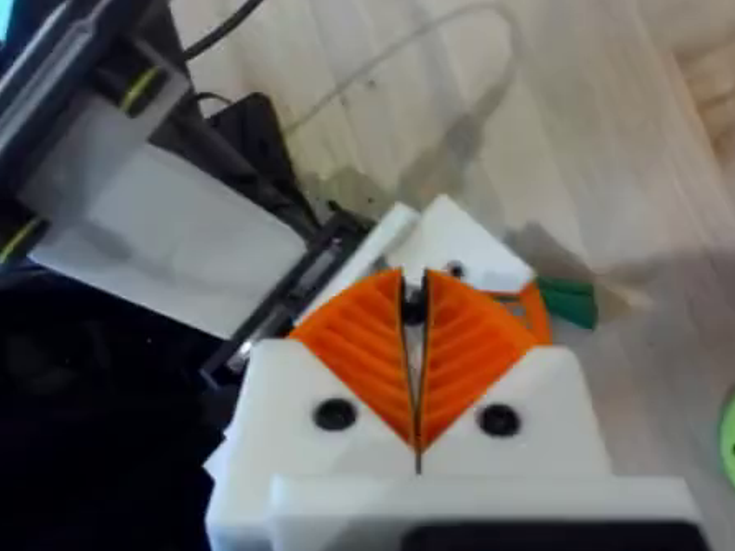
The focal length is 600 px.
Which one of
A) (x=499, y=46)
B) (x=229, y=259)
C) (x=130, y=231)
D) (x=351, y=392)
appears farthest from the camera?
(x=499, y=46)

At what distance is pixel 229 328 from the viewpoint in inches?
10.29

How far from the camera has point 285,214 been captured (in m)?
0.287

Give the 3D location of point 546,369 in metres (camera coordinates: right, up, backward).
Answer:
(0.047, -0.025, -0.156)

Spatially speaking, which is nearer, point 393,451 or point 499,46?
point 393,451

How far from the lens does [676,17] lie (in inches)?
14.33

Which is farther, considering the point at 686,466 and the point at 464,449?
the point at 686,466

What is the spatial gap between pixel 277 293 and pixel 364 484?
0.518ft

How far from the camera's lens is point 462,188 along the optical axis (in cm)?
42.9

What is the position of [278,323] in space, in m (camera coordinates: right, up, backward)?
(-0.038, -0.021, -0.264)

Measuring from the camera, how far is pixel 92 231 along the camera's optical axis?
0.208m

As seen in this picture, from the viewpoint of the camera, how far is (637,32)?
0.375 m

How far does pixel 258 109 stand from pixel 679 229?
0.330m

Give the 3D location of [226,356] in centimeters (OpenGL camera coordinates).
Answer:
(-6.2, -3.5, -26.9)

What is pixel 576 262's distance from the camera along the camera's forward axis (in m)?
0.395

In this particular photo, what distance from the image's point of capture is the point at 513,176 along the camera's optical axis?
0.412m

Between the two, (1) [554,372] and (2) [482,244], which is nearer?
(1) [554,372]

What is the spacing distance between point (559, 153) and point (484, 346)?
0.896 ft

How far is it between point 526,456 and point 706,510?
318 millimetres

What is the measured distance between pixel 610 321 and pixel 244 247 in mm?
256

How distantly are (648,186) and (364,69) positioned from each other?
226 mm

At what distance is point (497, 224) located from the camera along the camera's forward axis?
418mm

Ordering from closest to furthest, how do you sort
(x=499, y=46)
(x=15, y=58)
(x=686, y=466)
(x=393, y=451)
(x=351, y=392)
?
1. (x=393, y=451)
2. (x=351, y=392)
3. (x=15, y=58)
4. (x=686, y=466)
5. (x=499, y=46)
